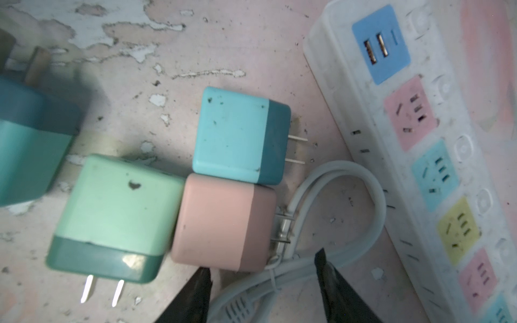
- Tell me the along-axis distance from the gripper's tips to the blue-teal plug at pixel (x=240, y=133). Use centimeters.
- 2.5 centimeters ahead.
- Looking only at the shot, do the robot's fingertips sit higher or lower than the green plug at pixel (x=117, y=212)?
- In the shot, the robot's fingertips appear lower than the green plug at pixel (x=117, y=212).
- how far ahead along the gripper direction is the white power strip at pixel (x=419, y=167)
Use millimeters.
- Approximately 42 millimeters.
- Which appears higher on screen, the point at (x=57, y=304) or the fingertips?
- The fingertips are higher in the shot.
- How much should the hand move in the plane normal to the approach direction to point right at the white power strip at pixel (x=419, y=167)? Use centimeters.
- You'd move 10.0 centimeters right and 3.6 centimeters up.
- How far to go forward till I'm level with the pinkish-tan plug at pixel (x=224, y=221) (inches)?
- About 0.2 inches.
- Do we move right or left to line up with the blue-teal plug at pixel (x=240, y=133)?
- Looks like left.
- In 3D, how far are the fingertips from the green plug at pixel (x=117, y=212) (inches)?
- About 2.8 inches.
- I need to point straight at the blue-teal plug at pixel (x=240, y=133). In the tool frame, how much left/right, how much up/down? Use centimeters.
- It's 1.1 centimeters left and 6.1 centimeters up.
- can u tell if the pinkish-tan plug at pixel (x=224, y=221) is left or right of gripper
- Hmm, left.
